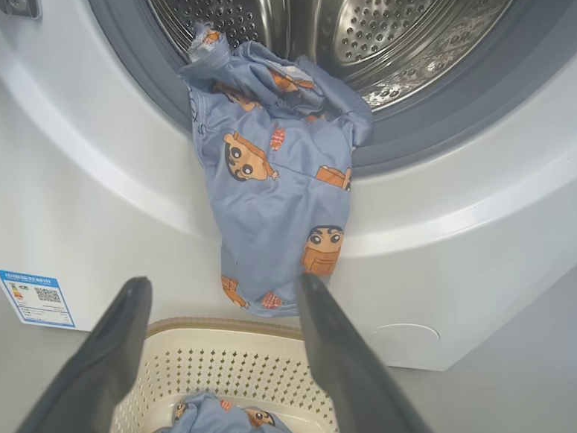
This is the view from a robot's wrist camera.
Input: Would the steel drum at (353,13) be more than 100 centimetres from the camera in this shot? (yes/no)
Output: no
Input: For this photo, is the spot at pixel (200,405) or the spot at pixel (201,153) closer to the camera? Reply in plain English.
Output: The spot at pixel (201,153) sits closer.
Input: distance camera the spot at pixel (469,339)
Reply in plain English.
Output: The spot at pixel (469,339) sits about 47.4 centimetres away.
